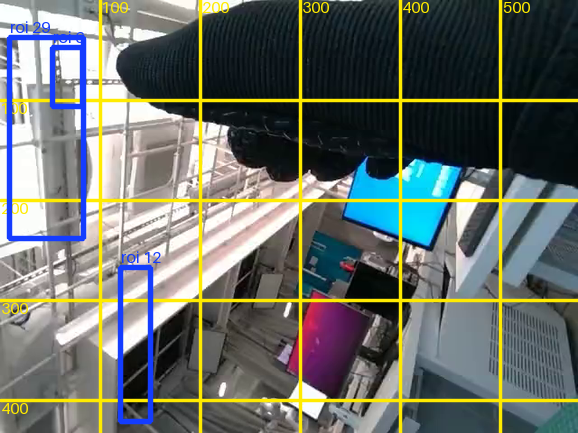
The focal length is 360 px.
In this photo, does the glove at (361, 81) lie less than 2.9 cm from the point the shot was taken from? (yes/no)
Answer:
No
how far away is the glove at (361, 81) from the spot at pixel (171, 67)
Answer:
4.1 cm
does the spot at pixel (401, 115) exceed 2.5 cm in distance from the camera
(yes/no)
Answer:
Yes
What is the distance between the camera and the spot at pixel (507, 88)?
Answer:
5.2 cm
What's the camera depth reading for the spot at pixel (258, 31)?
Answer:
6.7 cm
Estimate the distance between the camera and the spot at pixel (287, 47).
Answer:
6.4 cm
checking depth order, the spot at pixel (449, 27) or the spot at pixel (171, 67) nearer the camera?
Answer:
The spot at pixel (449, 27)
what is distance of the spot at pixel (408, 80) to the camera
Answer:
5.8 cm
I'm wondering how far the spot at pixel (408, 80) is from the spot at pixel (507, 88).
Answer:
1.4 cm
